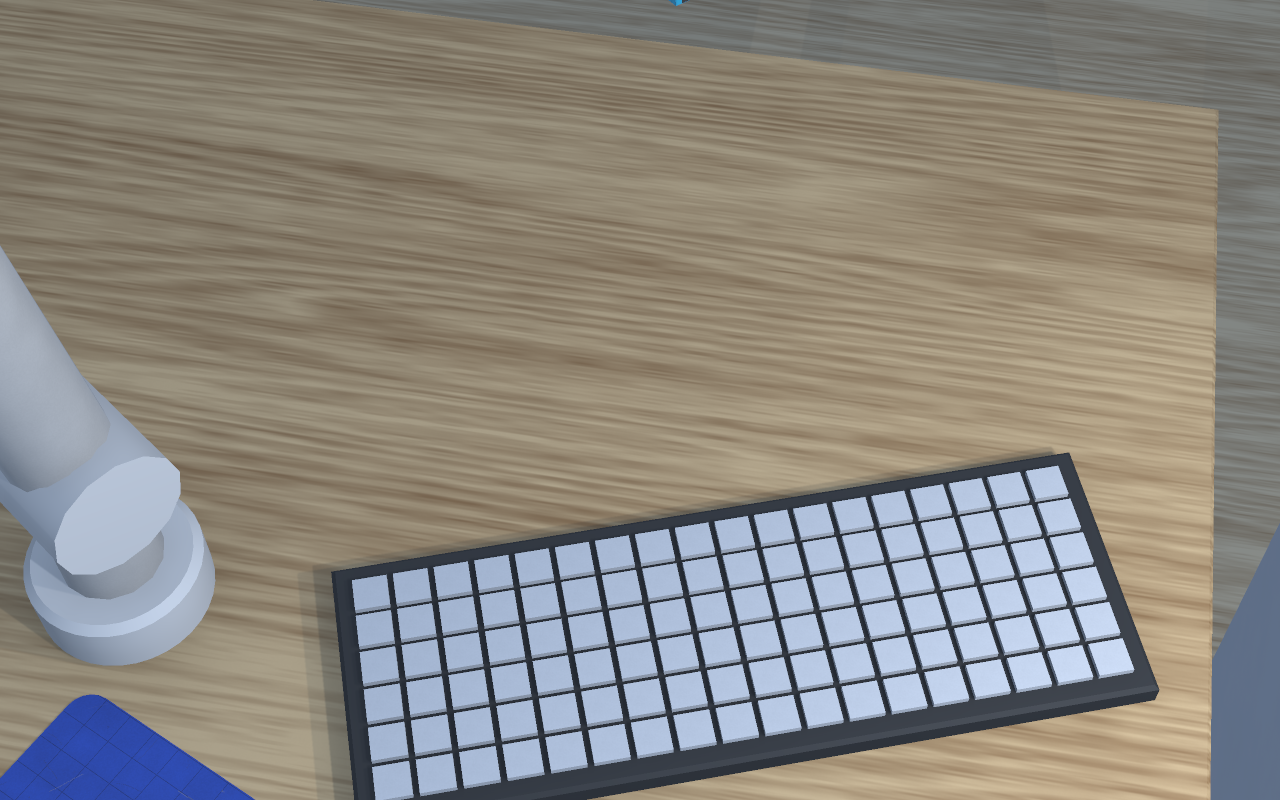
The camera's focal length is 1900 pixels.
the spot at (x=549, y=113) depth from viewpoint	1075mm.
depth order the spot at (x=1086, y=269) vs the keyboard at (x=734, y=639) - farther	The spot at (x=1086, y=269).
less depth (the spot at (x=9, y=421) vs the spot at (x=529, y=594))	The spot at (x=9, y=421).
measured depth of the spot at (x=241, y=545)	911mm.
the spot at (x=403, y=623) z-depth	866mm.
viewer distance to the spot at (x=893, y=498)	902mm.
